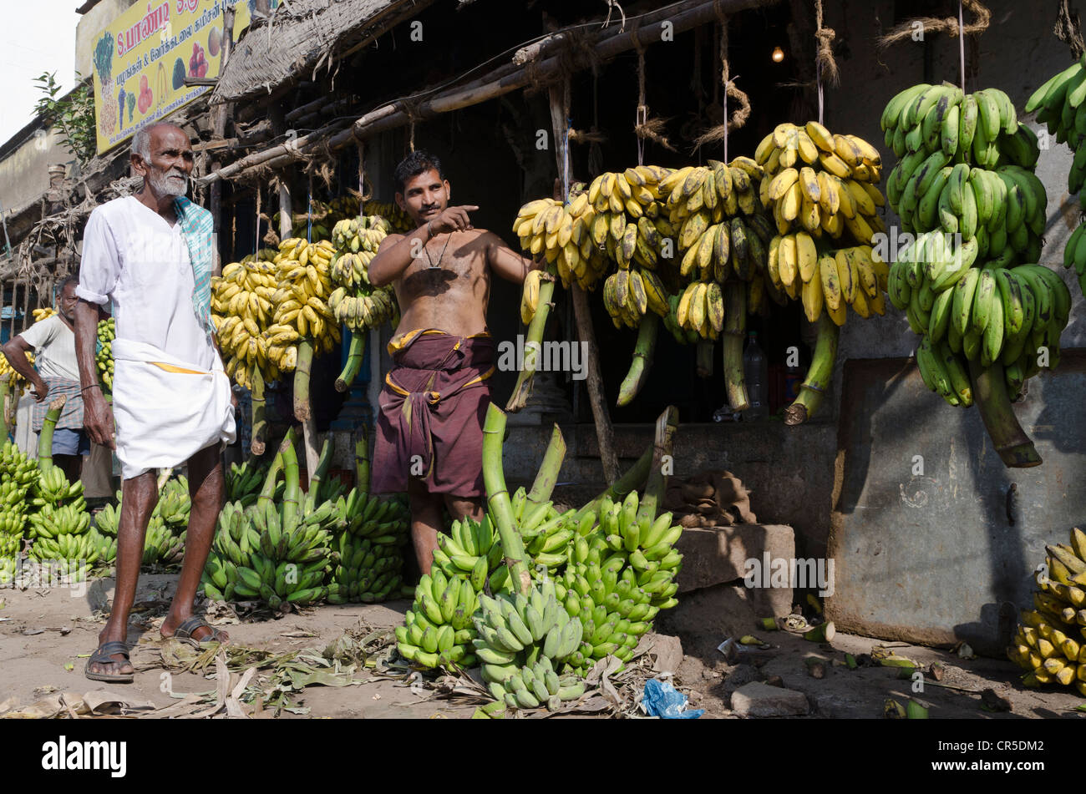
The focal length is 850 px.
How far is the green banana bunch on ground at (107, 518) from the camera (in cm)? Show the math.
Endpoints: (108, 503), (108, 535)
Actual size ~ 23.7 cm
Size in the image = 535 - 503 = 32 px
Depth = focal length * actual size / size in the image = 850 * 23.7 / 32 = 629.5 cm
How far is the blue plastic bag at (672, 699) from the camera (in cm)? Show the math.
Endpoints: (643, 695), (704, 711)
Actual size ~ 21.1 cm
Size in the image = sqrt((704 - 643)**2 + (711 - 695)**2) = 63 px
Depth = focal length * actual size / size in the image = 850 * 21.1 / 63 = 284.7 cm
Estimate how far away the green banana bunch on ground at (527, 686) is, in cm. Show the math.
Endpoints: (492, 696), (583, 683)
Actual size ~ 31.9 cm
Size in the image = sqrt((583 - 492)**2 + (696 - 683)**2) = 92 px
Depth = focal length * actual size / size in the image = 850 * 31.9 / 92 = 294.7 cm
